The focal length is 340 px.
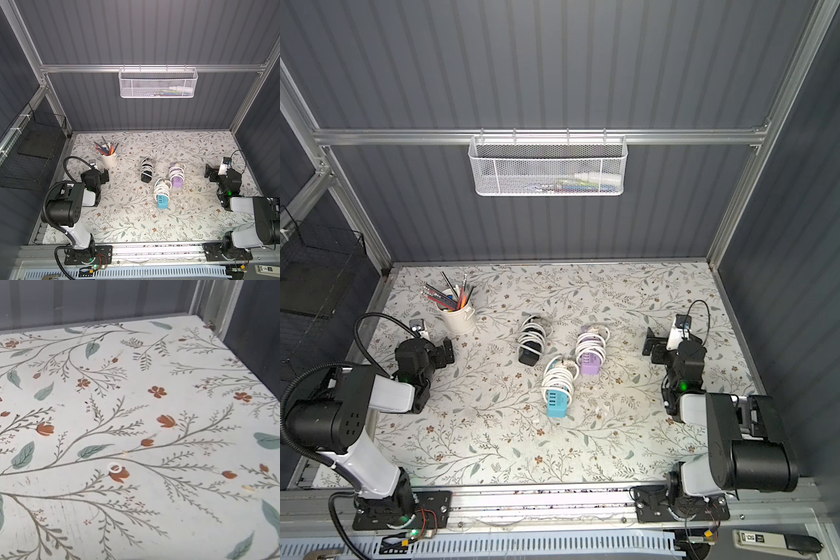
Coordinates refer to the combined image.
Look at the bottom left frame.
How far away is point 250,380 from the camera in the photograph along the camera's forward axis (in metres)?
0.388

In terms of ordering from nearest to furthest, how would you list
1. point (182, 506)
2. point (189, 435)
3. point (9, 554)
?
point (9, 554)
point (182, 506)
point (189, 435)

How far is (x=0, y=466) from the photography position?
252 mm

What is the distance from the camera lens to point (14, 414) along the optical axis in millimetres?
297

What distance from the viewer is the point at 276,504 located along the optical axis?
280mm

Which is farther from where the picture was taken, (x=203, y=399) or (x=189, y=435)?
(x=203, y=399)

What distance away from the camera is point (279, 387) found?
1.444ft

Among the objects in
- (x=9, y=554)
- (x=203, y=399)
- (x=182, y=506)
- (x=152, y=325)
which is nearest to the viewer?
(x=9, y=554)

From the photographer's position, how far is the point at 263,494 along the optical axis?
28.4 centimetres

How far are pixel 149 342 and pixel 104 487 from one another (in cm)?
20.8

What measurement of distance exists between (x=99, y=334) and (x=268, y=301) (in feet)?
0.600

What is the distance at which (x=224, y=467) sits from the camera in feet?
0.971

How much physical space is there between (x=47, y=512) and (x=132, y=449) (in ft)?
0.297

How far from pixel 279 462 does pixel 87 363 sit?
0.190 meters

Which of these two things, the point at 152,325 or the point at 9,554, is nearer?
the point at 9,554

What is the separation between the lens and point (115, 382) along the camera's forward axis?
35.6 centimetres

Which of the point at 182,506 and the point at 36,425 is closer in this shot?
the point at 182,506

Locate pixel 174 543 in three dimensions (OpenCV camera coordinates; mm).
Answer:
(19, 75, 239)

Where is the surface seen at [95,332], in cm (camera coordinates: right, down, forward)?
(-5.5, -9.9, 42.4)

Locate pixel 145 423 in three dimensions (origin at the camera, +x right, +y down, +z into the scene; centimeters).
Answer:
(0.2, 0.3, 31.7)

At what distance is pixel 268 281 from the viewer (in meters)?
0.445

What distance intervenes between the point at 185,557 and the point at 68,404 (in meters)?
0.157

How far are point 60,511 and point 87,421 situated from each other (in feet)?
0.303
